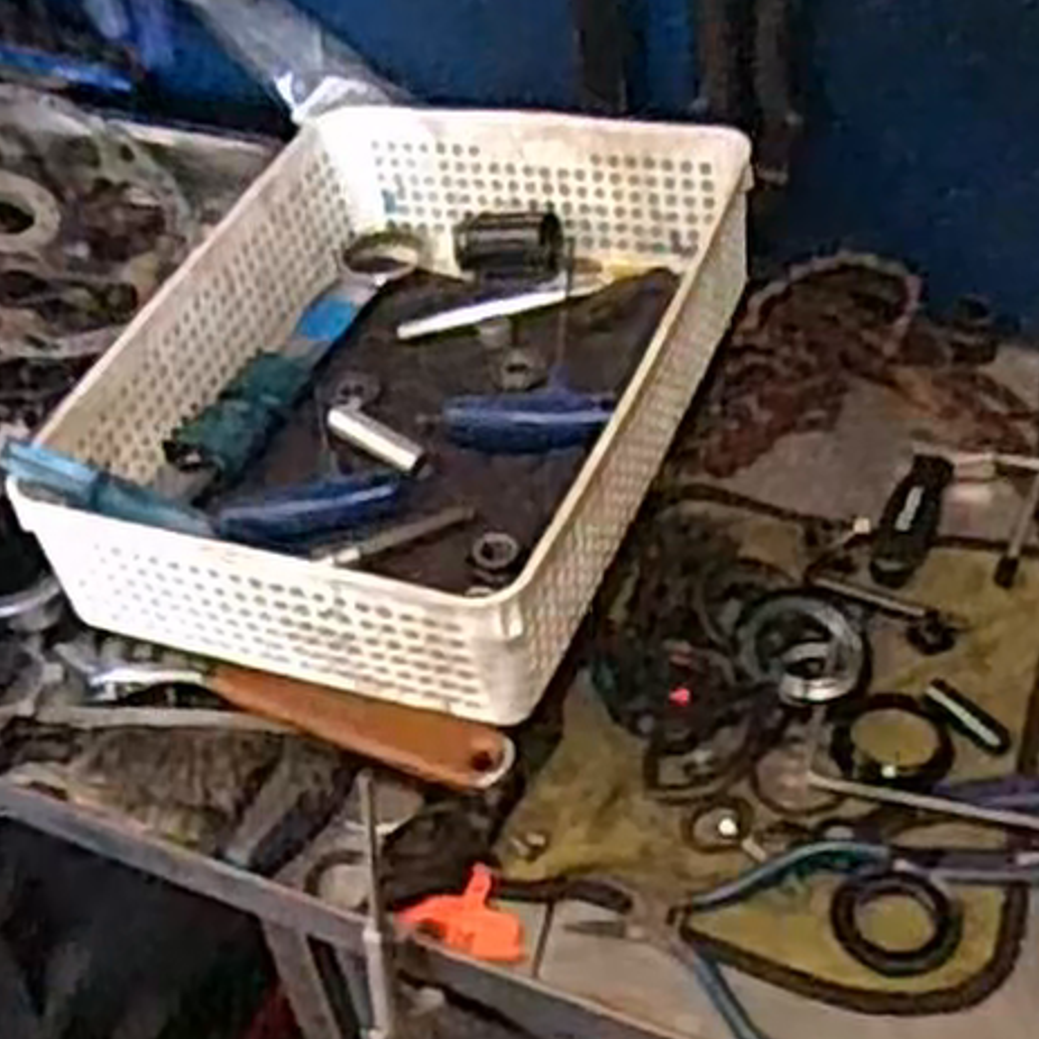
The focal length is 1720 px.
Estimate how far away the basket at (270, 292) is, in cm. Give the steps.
Edges: (49, 418), (686, 413)
True size ≈ 30.1 cm
Size in the image = sqrt((686 - 49)^2 + (418 - 413)^2) = 637 px
Depth = focal length * true size / size in the image = 1720 * 30.1 / 637 = 81.3 cm
